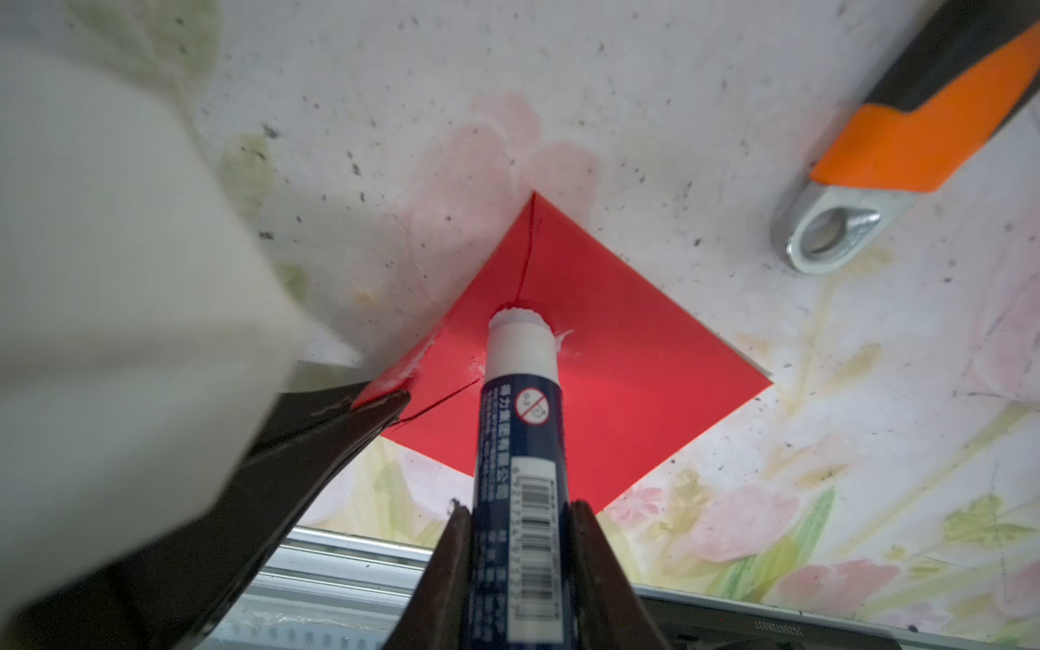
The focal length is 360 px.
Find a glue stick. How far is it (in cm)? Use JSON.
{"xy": [518, 610], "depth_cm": 6.7}
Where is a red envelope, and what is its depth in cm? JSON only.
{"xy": [651, 380], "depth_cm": 13.6}
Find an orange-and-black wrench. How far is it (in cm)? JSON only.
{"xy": [883, 158], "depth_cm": 8.7}
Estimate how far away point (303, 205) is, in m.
0.106
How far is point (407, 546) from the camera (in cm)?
19.3
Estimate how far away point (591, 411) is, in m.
0.144
